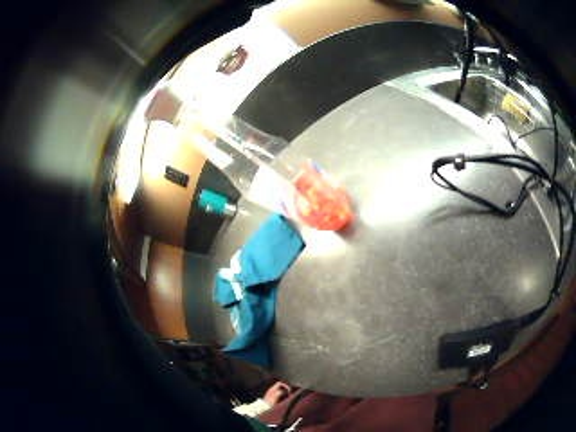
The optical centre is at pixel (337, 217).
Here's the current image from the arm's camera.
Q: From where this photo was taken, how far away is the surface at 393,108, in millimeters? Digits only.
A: 232
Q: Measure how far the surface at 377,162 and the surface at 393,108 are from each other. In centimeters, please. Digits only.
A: 14.8
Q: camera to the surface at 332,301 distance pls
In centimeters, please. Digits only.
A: 18.1
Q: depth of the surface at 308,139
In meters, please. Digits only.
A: 0.347
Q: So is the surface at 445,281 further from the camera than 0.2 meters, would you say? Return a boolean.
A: False
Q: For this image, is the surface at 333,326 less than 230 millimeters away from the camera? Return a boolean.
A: True
